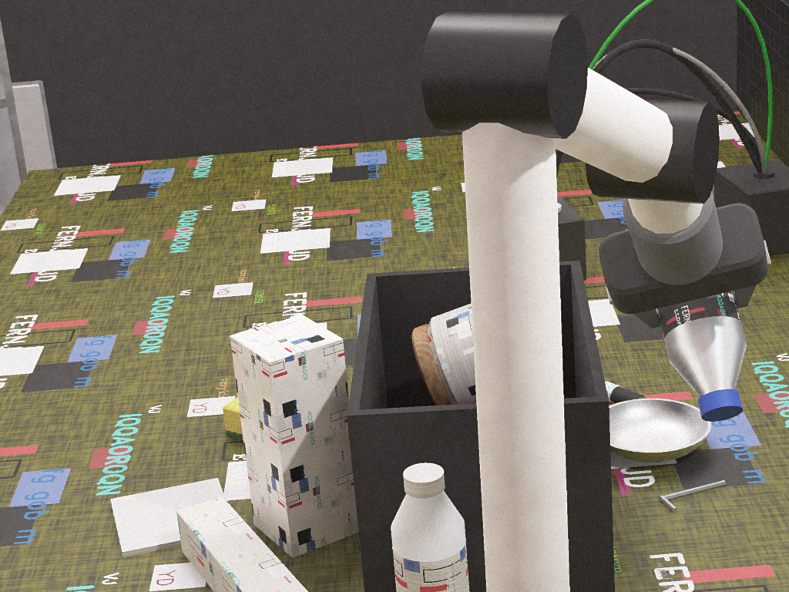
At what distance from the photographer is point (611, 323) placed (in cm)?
175.8

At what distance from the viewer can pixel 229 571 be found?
4.122 ft

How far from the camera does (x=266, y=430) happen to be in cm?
132.2

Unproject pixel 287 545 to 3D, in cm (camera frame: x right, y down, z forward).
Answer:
(-9.2, 21.3, 135.0)

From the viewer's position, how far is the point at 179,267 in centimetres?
203.6

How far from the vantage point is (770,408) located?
1535 millimetres

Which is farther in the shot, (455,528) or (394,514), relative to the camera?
(394,514)

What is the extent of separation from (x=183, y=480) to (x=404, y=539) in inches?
15.41

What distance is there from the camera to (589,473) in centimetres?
122.0

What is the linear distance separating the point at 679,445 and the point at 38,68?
3.020 metres

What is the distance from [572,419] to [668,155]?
1.144ft

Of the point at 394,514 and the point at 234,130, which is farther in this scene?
the point at 234,130

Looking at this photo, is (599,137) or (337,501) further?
(337,501)

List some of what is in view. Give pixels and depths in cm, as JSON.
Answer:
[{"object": "tile", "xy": [158, 515], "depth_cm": 142.4}, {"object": "bowl", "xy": [656, 429], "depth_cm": 150.4}]

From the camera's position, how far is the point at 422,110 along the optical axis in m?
4.097

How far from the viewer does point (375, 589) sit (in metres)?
1.266

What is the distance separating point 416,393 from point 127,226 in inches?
31.98

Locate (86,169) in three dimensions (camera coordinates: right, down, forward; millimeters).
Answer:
(-485, -200, 2482)
